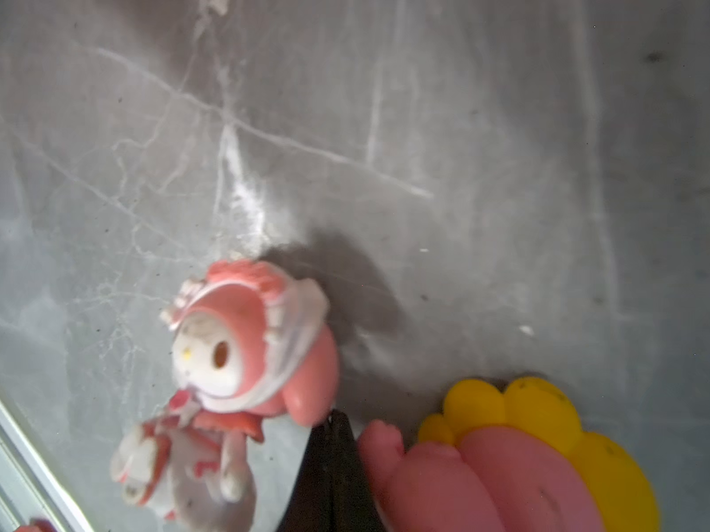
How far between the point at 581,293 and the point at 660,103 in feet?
0.16

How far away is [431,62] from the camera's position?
0.09 m

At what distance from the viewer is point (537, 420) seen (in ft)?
0.27

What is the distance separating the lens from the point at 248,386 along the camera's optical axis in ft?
0.23

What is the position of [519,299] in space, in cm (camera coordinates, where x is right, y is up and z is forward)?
(4.7, -0.9, 9.2)

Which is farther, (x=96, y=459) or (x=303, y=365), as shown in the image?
(x=96, y=459)

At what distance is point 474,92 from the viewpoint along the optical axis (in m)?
0.09

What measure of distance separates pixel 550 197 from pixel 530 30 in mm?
42

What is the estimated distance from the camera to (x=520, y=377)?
0.310 feet

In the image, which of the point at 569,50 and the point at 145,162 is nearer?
the point at 569,50

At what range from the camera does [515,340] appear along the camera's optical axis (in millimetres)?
93

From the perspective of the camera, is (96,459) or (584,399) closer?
(584,399)

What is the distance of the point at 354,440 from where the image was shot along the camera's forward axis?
0.08 meters

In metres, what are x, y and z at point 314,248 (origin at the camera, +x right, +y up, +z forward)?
(-0.014, 0.006, 0.100)

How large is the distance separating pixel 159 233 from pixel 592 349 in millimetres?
147

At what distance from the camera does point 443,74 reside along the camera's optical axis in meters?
0.09

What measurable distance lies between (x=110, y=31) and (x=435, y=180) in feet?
0.42
